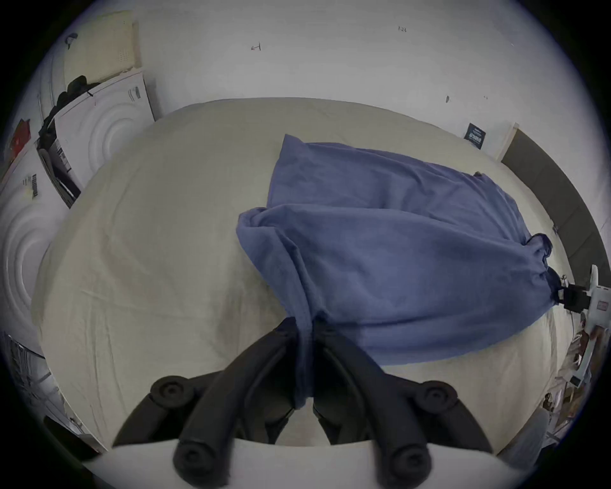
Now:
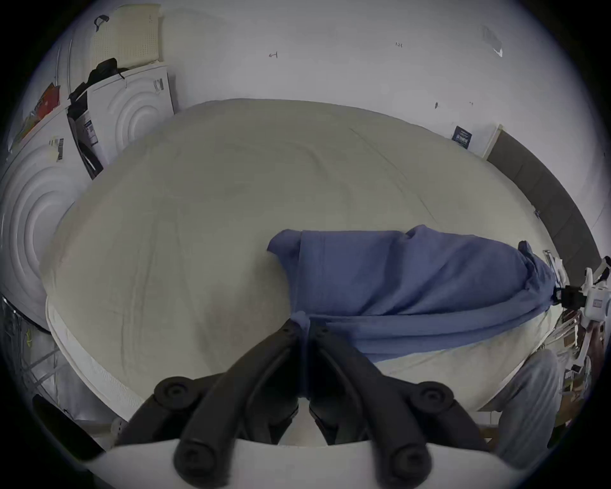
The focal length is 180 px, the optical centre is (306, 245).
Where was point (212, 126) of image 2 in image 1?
[171, 145]
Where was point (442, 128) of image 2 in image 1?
[454, 125]
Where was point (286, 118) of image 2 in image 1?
[258, 126]
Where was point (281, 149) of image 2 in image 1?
[228, 185]
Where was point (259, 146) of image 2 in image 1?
[203, 181]
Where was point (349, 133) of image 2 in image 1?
[338, 142]
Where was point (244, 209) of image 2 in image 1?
[159, 313]
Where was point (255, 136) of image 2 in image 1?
[206, 162]
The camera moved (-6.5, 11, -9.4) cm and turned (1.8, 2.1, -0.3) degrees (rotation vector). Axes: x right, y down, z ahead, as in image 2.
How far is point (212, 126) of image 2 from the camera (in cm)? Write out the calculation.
Match in image 1: (171, 145)
Lens distortion: too large to triangulate
Estimated depth ≈ 40.3 cm
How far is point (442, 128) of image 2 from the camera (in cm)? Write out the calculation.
Match in image 1: (454, 125)
Lens distortion: too large to triangulate
Estimated depth ≈ 78.9 cm
